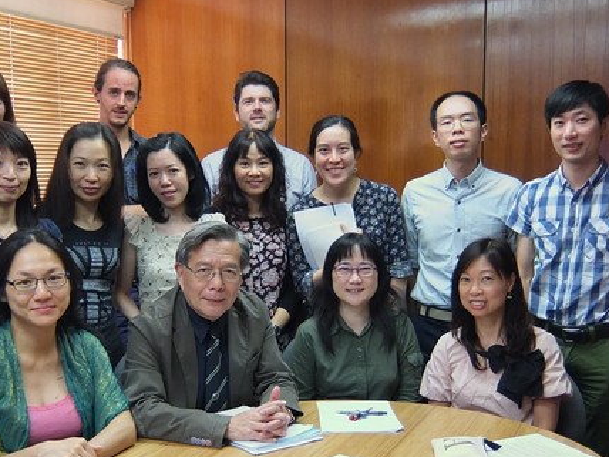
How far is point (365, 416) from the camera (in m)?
2.473
